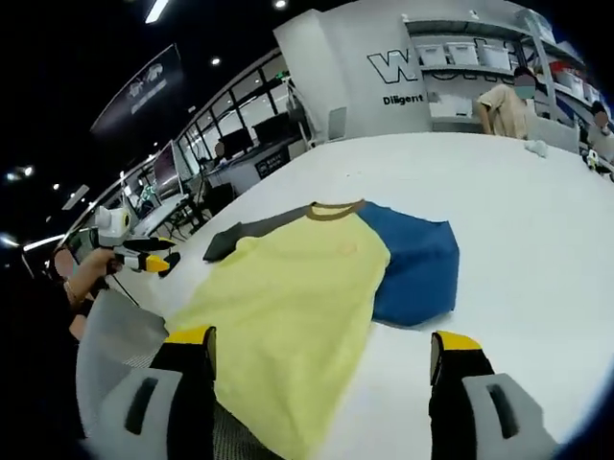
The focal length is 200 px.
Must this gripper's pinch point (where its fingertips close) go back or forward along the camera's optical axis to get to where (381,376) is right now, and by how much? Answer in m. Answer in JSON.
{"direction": "forward", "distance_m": 0.028}

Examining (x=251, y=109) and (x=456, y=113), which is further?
(x=251, y=109)

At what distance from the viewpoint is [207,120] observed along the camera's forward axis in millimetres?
3996

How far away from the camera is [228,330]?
25.6 cm

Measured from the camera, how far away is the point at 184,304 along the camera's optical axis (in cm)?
34.2

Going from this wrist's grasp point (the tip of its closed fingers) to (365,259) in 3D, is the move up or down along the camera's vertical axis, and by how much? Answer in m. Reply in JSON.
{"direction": "up", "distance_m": 0.028}

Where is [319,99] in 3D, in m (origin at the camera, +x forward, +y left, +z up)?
(2.149, -0.021, 1.812)

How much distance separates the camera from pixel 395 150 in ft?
2.23

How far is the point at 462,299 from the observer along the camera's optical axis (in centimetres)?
18.3

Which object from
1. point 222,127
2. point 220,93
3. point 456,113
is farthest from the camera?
point 222,127

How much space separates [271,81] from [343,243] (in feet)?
13.16

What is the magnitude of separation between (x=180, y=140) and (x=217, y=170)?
14.176 feet

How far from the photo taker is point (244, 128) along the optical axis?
8.748 feet

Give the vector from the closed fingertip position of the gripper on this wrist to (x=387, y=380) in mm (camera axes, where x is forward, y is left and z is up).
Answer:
(22, -54, -78)

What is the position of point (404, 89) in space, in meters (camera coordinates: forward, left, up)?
(1.819, -1.060, 1.856)

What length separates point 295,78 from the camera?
206.0 centimetres

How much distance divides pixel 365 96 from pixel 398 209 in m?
2.55

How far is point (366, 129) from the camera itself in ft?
7.88

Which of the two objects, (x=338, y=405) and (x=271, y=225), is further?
(x=271, y=225)

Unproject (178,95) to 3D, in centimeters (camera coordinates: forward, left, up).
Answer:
(291.4, 321.9, 334.5)

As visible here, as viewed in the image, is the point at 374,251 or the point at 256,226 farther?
the point at 256,226

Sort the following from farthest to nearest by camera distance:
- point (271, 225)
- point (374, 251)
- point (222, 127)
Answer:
point (222, 127) → point (271, 225) → point (374, 251)

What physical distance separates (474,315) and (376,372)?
0.12 m

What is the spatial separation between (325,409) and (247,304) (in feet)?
0.65

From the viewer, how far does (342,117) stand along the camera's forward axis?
1.92 meters

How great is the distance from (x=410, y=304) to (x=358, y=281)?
78 mm

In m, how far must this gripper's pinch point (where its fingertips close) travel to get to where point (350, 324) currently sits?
0.10
